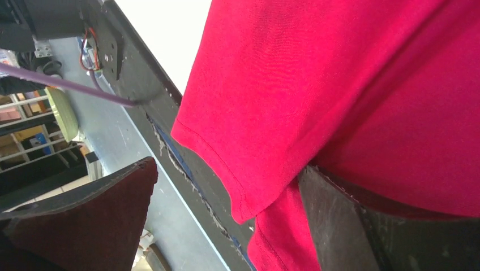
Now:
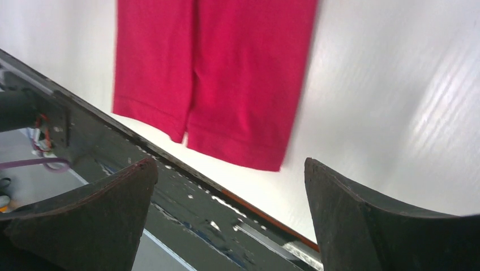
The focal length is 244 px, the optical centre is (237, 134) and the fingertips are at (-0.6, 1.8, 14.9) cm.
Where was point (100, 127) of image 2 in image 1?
[158, 85]
